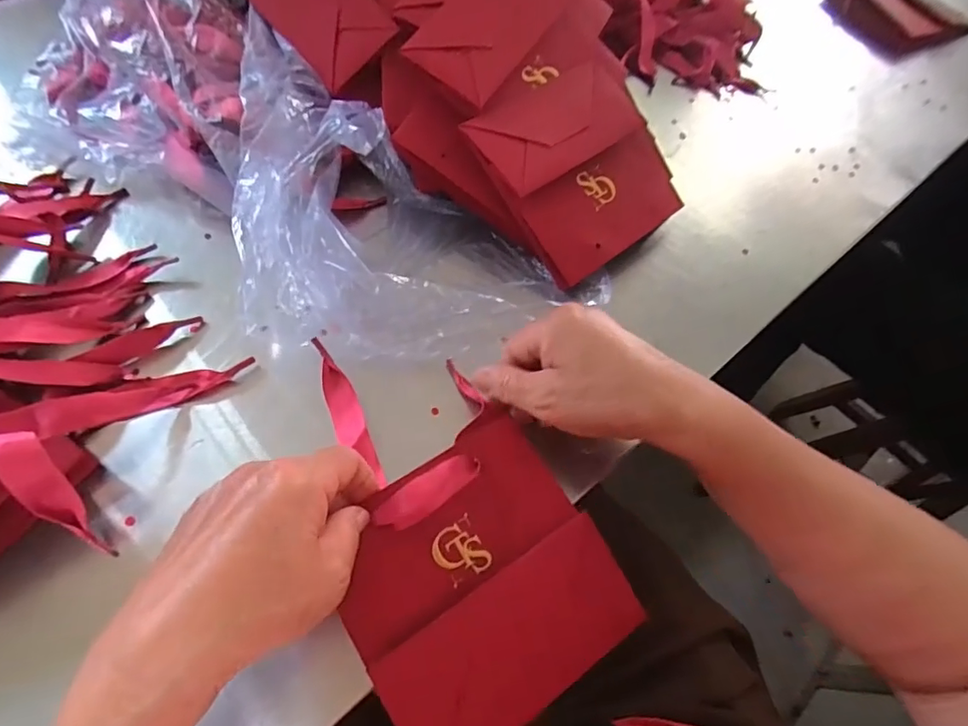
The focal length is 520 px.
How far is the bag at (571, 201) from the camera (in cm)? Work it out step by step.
Edges: (530, 86), (626, 249)
Physical size ≈ 14.7 cm
Size in the image = √((626 - 530)² + (249 - 86)²) = 189 px
Depth = focal length · physical size / size in the image = 520 · 14.7 / 189 = 40.4 cm
